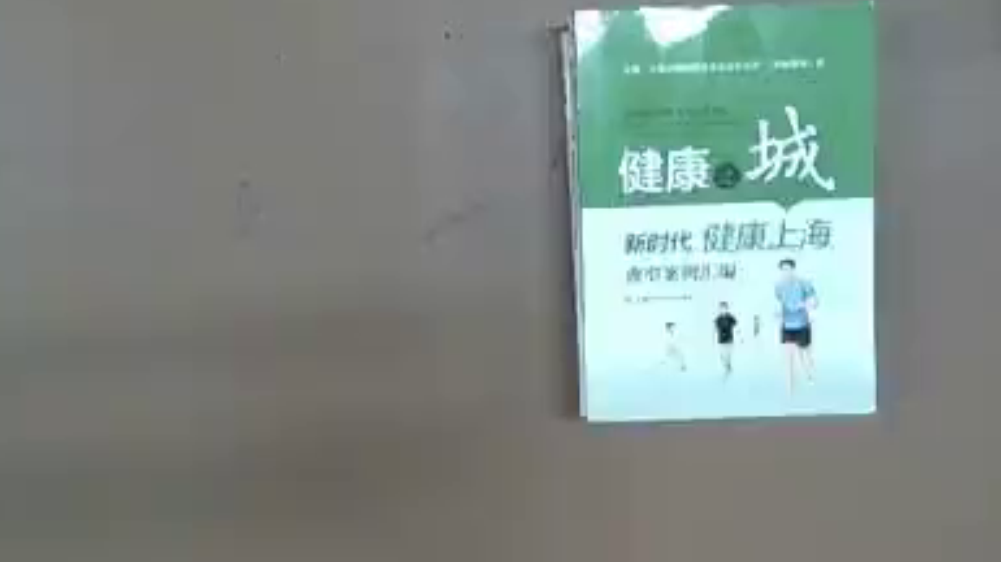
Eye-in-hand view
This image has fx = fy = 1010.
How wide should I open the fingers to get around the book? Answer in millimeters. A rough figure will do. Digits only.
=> 175
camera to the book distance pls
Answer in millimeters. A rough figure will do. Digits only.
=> 581
